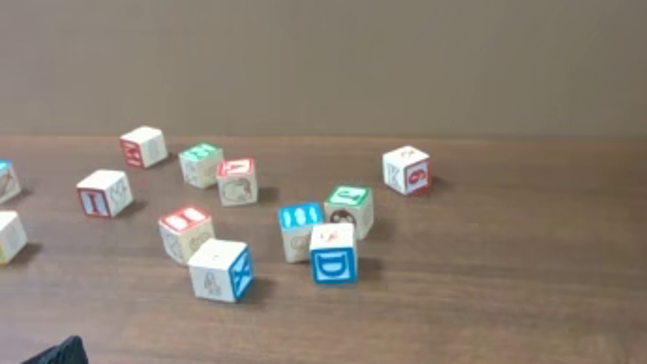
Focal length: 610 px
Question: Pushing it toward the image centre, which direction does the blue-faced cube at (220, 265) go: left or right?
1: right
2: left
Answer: 1

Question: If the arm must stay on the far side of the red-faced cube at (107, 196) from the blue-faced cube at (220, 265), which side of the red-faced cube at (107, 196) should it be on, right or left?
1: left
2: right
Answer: 1

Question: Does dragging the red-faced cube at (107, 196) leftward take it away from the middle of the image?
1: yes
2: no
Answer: 1

